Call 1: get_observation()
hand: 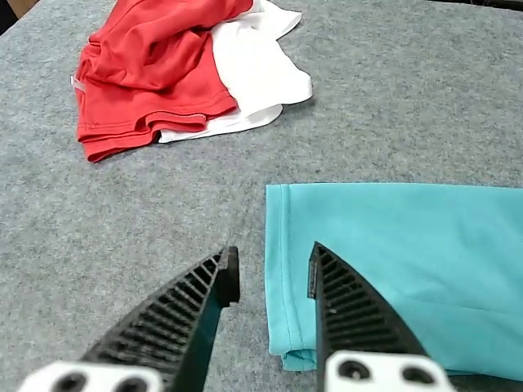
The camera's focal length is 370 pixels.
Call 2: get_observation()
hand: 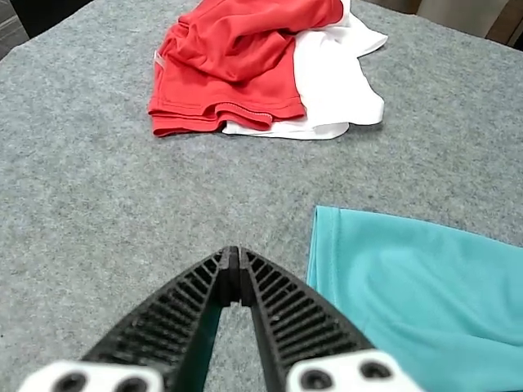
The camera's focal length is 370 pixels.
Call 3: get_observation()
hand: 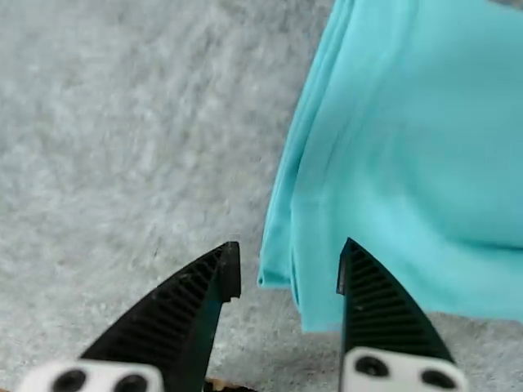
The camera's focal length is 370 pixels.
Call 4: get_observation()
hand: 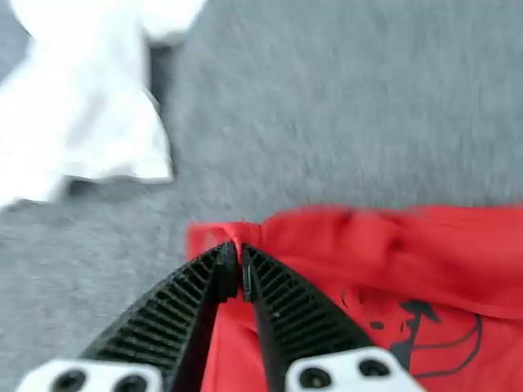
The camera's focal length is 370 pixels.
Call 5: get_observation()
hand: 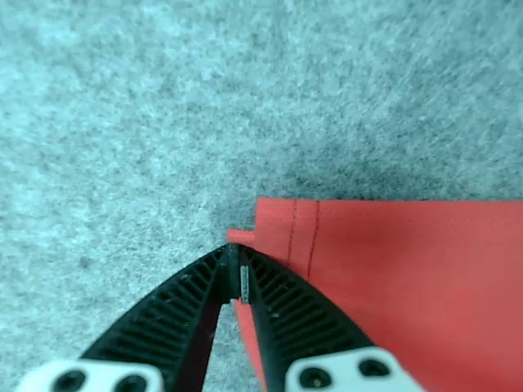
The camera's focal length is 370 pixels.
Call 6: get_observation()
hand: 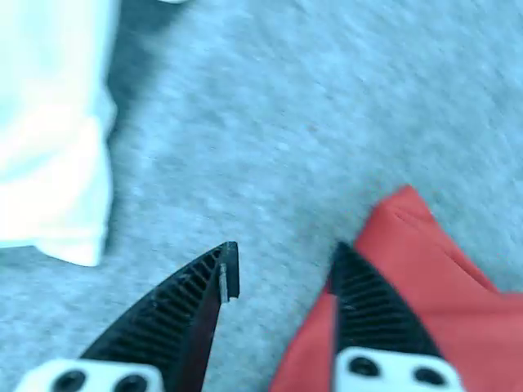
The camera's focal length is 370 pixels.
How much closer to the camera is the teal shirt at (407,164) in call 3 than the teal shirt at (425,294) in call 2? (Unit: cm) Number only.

11.6

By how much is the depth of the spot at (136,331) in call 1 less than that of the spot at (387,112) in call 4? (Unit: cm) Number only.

22.2

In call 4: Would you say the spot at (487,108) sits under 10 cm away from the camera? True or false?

False.

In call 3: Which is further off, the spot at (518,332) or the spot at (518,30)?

spot at (518,332)

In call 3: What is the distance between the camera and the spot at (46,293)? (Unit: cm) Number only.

20.0

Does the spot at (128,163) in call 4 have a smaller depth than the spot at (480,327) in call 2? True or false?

False.

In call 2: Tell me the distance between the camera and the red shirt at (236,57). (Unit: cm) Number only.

41.7

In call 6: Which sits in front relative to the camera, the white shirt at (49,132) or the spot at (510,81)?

white shirt at (49,132)

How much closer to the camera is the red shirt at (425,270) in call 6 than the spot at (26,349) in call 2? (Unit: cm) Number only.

6.6

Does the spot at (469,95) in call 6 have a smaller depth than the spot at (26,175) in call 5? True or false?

False.

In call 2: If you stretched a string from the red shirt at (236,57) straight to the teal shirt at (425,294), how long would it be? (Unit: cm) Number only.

30.5

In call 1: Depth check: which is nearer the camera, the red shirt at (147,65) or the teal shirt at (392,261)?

teal shirt

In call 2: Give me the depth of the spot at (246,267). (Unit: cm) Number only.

11.8

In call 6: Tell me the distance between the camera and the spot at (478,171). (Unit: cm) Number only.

22.1

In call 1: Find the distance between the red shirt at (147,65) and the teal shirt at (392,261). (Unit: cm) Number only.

32.8

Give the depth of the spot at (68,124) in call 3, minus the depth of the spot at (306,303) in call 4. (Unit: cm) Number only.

4.2

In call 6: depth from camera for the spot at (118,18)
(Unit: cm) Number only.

18.6

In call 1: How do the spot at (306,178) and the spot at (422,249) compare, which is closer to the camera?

spot at (422,249)

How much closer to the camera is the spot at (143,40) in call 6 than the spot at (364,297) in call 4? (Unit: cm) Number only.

4.3

